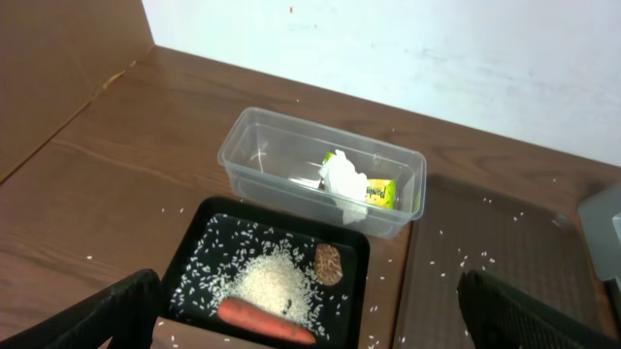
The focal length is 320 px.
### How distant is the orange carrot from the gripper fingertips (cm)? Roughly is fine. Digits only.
36

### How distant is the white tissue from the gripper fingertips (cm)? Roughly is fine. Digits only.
45

